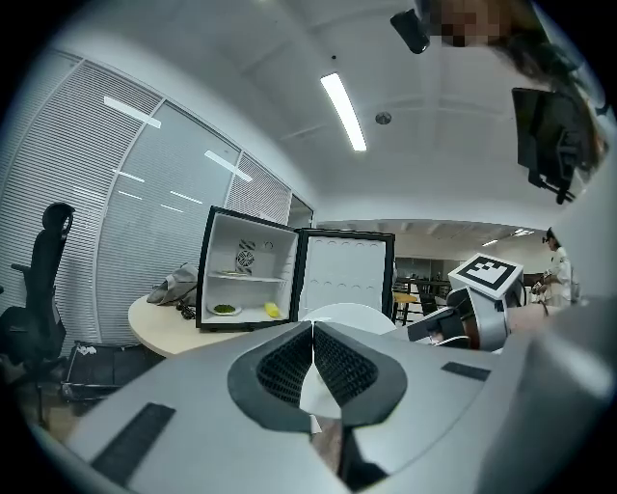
Where along the depth axis is the spot at (310, 335), counting from the camera, in feet?
0.3 feet
How much more distant from the viewpoint is the spot at (358, 218) than the spot at (329, 239), in feet?
7.4 feet
Which is the far one, the spot at (210, 295) or the spot at (438, 211)?
the spot at (438, 211)
Give the depth of the spot at (329, 160) relative to the camera. Report lengths in feet.
9.7 feet
From the camera, how far is the spot at (409, 143), in feet?
6.8 feet
Give me the direct distance from the spot at (409, 143) to the spot at (329, 239). Report lengths in feet.
9.9 feet
